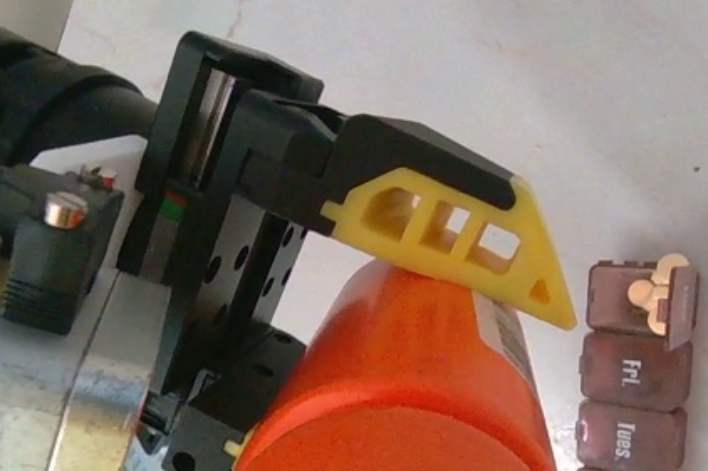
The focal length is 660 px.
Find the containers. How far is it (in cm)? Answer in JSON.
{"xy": [635, 411], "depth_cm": 25.5}
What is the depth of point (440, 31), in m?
0.325
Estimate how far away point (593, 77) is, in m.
0.280
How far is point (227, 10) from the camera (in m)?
0.425
